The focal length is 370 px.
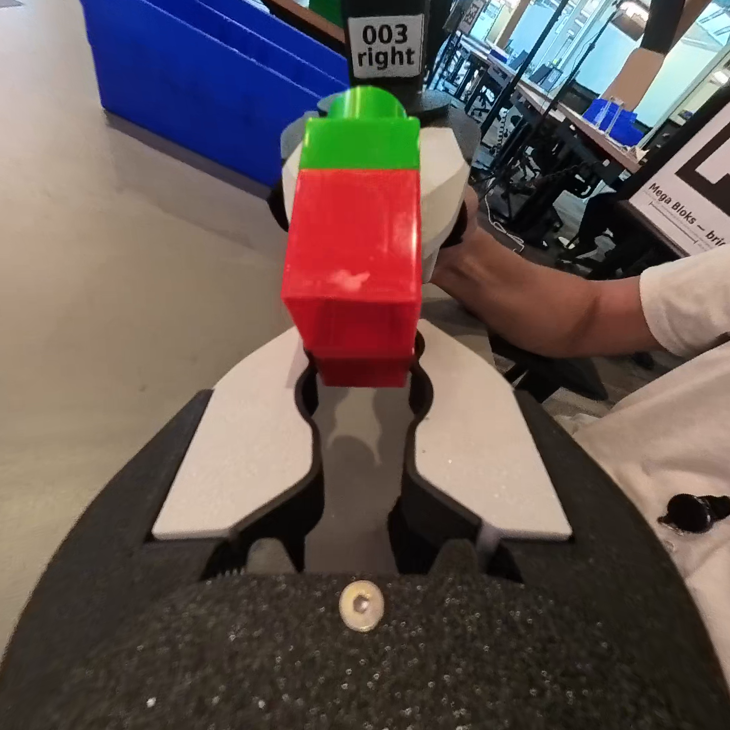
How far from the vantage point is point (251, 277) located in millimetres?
289

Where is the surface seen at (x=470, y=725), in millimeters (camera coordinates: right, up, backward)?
(11, -39, -41)

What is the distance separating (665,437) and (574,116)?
2.617m

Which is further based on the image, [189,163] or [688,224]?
[688,224]

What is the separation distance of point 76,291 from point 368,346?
8.41 inches

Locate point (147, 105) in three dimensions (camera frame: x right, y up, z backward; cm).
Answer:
(-20.2, 24.2, -33.1)

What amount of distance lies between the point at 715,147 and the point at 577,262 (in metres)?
2.745

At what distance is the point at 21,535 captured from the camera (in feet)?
0.483

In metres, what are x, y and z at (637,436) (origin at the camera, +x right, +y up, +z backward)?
(0.286, -0.073, -0.385)

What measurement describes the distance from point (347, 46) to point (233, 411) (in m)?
0.215

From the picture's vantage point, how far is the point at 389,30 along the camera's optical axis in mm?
184

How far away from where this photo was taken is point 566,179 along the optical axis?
8.636ft

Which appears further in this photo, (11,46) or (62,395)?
(11,46)

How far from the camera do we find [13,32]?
0.357 m

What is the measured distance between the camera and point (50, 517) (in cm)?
15.4

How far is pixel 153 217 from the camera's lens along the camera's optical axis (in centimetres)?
28.3

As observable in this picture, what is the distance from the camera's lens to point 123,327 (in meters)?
0.218

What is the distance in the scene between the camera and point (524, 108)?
294.3 cm

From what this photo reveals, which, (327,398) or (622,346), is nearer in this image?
(327,398)

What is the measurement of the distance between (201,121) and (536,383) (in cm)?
53.7

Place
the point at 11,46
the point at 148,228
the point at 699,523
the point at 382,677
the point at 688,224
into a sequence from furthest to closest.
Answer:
the point at 688,224
the point at 11,46
the point at 699,523
the point at 148,228
the point at 382,677

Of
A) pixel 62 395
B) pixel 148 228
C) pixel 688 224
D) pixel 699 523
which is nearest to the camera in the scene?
pixel 62 395

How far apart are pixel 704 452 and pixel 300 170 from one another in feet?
1.401
